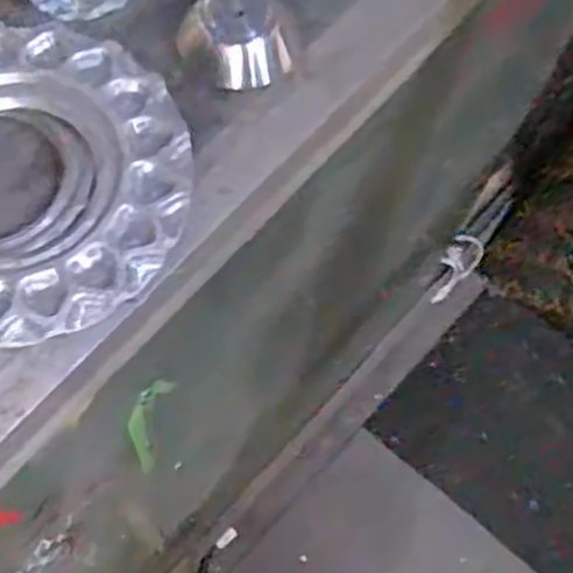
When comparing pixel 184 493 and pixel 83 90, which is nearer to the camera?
pixel 83 90

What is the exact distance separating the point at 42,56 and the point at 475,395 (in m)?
1.214

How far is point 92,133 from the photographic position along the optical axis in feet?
1.196

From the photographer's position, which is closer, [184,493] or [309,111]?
[309,111]

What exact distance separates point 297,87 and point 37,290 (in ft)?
0.575

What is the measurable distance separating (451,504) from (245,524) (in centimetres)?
36.2

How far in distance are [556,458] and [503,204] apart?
47.1 cm

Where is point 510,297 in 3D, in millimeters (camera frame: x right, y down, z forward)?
(395, 29, 1461)

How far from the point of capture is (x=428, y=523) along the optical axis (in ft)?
4.380

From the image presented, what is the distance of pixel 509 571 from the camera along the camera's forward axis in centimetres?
134.0

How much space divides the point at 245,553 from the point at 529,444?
0.562m

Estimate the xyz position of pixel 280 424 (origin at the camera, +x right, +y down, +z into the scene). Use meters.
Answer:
(-0.012, 0.245, 1.341)

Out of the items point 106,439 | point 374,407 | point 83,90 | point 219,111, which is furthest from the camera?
point 374,407

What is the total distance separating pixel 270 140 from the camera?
40.3 centimetres

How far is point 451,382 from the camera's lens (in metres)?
1.448

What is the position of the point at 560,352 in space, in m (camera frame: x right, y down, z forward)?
(0.484, 0.127, 1.457)

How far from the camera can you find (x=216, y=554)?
1262 mm

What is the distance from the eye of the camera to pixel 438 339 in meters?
1.427

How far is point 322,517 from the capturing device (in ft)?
4.341

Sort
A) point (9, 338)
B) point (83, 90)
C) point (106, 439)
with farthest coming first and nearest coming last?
point (106, 439)
point (83, 90)
point (9, 338)

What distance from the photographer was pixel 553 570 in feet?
4.576

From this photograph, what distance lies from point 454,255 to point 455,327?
0.451ft

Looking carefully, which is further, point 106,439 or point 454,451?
point 454,451
